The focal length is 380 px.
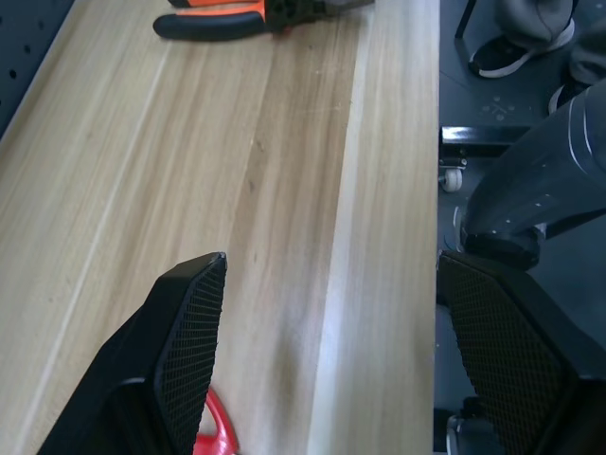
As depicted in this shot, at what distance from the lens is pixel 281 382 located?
0.18 metres

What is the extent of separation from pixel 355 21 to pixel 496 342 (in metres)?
0.25

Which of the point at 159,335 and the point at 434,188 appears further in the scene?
the point at 434,188

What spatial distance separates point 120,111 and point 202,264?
0.21 meters

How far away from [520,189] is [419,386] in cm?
28.2

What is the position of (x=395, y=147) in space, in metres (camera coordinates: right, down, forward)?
(0.055, -0.048, 0.220)

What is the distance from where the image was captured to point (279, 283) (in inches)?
7.66

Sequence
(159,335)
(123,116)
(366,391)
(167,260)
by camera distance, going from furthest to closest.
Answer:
1. (123,116)
2. (167,260)
3. (366,391)
4. (159,335)

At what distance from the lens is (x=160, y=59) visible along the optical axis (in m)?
0.27

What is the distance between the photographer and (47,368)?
0.19 m

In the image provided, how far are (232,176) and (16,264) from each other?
13.6 cm

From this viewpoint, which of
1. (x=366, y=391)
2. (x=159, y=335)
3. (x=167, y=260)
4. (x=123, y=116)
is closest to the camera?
(x=159, y=335)

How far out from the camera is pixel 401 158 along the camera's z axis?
0.714ft

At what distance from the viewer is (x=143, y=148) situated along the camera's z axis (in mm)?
238

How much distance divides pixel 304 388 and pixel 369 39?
22.3cm

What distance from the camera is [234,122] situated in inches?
9.38

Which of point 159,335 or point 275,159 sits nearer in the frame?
point 159,335

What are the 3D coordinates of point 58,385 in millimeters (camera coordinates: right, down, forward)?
(-123, 80, 187)

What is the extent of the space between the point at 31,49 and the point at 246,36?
0.16 m

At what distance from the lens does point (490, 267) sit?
0.08m

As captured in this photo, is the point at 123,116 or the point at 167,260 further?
the point at 123,116

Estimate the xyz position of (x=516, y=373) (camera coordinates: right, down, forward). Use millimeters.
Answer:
(39, 27, 67)

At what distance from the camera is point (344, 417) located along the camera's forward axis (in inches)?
6.65
